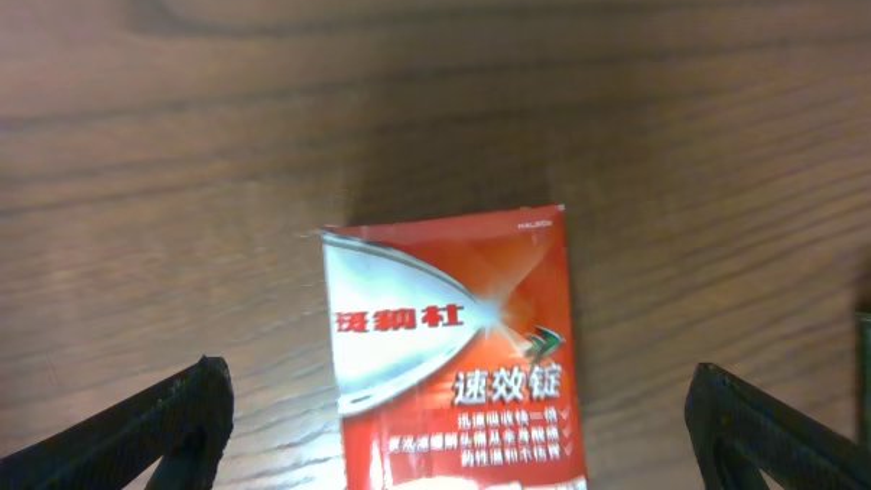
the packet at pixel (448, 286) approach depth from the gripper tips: 3.8 cm
